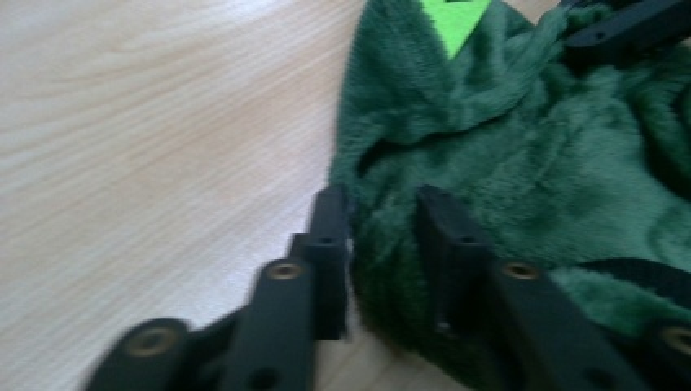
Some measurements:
[INFO] depth order the spot at <465, 372> vs the spot at <504, 196> - farther: The spot at <504, 196>
[INFO] the spot at <276, 338> camera range: 5.3 cm
[INFO] point-to-point distance the spot at <315, 279>–the spot at <354, 214>: 2.6 cm
[INFO] the spot at <347, 131> depth estimate: 10.4 cm
[INFO] depth of the spot at <354, 214>: 9.3 cm
[INFO] closer to camera (the spot at <75, 276> vs the spot at <315, 279>): The spot at <315, 279>
[INFO] the spot at <276, 338> to the spot at <504, 196> straight line: 7.6 cm
